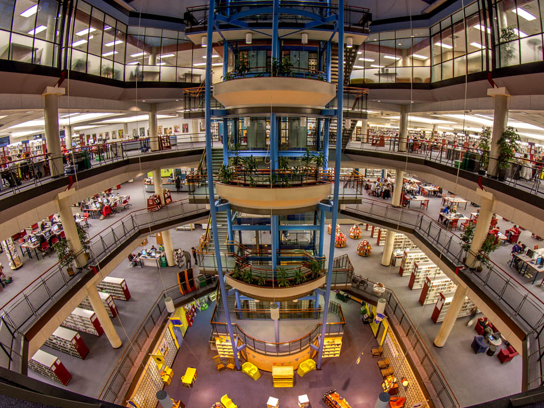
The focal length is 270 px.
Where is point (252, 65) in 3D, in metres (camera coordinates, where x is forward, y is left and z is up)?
(15.16, 1.06, 7.81)

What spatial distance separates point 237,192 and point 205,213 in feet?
28.5

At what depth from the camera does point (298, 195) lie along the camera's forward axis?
34.3 feet

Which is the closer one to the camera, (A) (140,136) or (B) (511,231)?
(B) (511,231)

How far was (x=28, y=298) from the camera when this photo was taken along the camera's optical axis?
1076 centimetres

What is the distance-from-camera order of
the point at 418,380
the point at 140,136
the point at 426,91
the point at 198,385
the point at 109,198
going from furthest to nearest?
the point at 140,136 > the point at 109,198 > the point at 426,91 > the point at 198,385 > the point at 418,380

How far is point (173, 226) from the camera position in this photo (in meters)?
18.1

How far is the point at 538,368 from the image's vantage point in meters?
7.45

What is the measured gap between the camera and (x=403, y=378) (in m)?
13.4

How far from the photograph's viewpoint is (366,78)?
18.8m

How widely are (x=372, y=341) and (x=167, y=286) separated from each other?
45.8 feet

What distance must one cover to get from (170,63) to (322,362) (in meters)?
21.6

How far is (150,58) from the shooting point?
18217mm

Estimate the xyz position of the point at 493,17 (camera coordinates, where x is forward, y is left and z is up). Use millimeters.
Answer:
(11184, -9451, 7931)

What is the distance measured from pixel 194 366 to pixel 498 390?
14.9m

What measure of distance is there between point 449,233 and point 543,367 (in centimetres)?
990

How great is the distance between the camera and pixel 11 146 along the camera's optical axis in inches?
1281

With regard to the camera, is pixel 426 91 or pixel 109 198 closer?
pixel 426 91

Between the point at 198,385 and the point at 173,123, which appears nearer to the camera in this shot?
the point at 198,385

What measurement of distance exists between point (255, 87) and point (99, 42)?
11208 mm

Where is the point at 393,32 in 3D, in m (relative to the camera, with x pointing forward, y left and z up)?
(17.68, -8.13, 11.44)

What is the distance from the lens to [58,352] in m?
14.3

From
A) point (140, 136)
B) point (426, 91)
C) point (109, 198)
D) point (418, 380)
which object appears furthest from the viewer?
point (140, 136)
